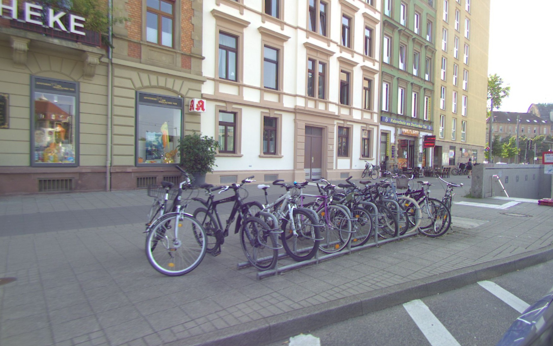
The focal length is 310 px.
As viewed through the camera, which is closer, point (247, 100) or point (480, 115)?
point (247, 100)

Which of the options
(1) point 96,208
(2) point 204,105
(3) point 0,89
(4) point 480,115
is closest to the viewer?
(1) point 96,208

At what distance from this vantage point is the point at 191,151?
11.7 metres

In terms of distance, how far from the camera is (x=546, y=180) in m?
18.8

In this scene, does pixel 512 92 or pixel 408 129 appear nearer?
pixel 408 129

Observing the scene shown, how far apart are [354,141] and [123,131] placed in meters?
14.3

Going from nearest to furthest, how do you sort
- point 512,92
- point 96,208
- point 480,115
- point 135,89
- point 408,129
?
1. point 96,208
2. point 135,89
3. point 408,129
4. point 480,115
5. point 512,92

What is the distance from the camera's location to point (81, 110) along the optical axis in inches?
411

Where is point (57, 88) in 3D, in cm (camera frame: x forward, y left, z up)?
(998, 709, 262)

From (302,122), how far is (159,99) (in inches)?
310

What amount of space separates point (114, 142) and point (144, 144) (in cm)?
147

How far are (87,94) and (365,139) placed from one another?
1691 cm

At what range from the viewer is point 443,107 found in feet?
97.1

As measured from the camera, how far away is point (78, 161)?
10.5 metres

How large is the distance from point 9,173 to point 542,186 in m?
26.3

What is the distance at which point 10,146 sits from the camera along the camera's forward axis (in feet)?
30.5

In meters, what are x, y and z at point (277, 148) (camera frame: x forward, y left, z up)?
(16.29, -0.06, 1.26)

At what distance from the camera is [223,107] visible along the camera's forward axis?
14.0 meters

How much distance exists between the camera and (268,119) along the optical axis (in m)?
19.4

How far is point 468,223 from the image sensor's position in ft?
23.4

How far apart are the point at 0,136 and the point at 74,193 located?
2.49m

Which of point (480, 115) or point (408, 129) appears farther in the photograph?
point (480, 115)

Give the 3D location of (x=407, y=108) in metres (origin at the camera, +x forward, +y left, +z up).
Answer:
(25.68, -11.02, 5.25)
